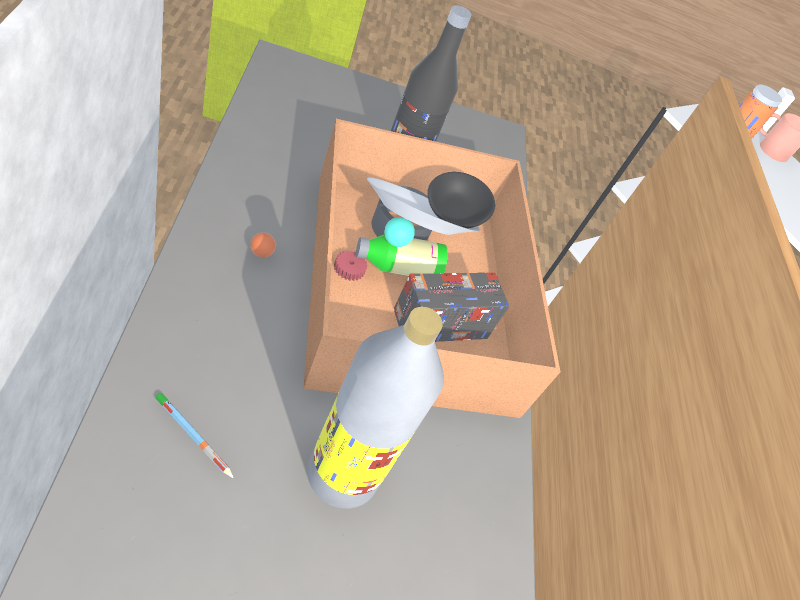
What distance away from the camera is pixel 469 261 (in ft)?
3.645

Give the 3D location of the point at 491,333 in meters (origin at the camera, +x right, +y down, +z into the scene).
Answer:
(0.135, 0.050, 1.030)

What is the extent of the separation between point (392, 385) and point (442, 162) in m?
0.575

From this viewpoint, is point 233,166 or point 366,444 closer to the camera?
point 366,444

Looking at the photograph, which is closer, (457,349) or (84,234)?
(457,349)

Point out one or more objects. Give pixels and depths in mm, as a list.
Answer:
- box (455, 302): 935 mm
- ball (399, 232): 971 mm

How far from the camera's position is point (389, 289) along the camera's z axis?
1025mm

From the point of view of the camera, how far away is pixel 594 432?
1390 mm

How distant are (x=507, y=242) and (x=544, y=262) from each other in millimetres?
1545

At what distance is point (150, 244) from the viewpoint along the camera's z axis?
5.767ft

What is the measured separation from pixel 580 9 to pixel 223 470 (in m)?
3.365

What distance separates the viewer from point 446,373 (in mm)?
863

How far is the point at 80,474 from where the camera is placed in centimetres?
74.1

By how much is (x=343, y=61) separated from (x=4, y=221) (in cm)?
161.2

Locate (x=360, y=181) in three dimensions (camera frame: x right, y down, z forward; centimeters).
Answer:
(-6.4, -19.3, 113.6)

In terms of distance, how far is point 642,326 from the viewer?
131.9 centimetres

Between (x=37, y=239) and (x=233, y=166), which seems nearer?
(x=37, y=239)

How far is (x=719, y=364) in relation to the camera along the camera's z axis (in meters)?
1.061
